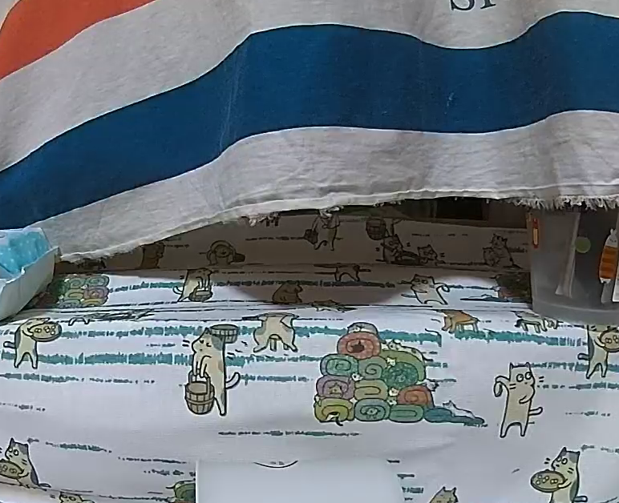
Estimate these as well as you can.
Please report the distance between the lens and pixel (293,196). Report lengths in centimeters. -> About 27.5 centimetres from the camera.
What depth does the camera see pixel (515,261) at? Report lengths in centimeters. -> The camera is 45.4 centimetres from pixel (515,261).
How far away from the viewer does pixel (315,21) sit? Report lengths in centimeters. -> Roughly 27.2 centimetres from the viewpoint.
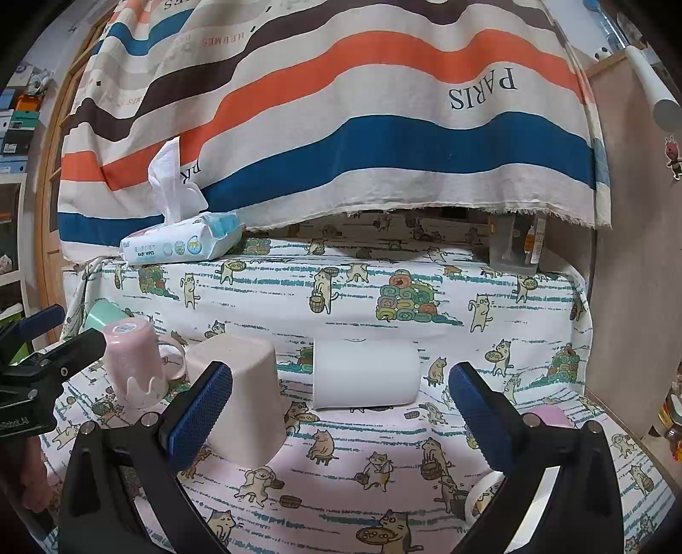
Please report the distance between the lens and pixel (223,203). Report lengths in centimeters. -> About 39.8 centimetres from the camera.
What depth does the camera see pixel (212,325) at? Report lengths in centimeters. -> The camera is 33.6 centimetres from pixel (212,325).
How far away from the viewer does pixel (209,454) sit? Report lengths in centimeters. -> Roughly 18.5 centimetres from the viewpoint.
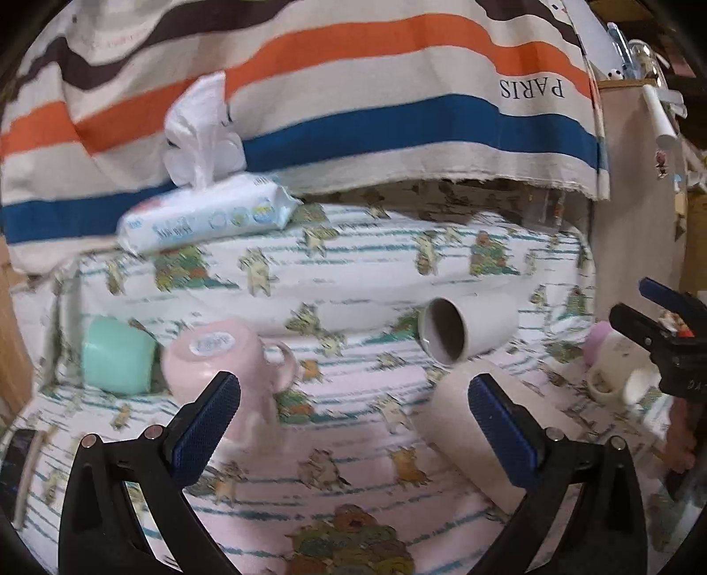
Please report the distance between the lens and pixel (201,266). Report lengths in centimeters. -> About 27.3 centimetres from the camera.
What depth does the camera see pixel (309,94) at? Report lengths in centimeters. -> The camera is 27.8 centimetres from pixel (309,94).
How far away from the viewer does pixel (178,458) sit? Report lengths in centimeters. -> Roughly 5.6 centimetres from the viewpoint.
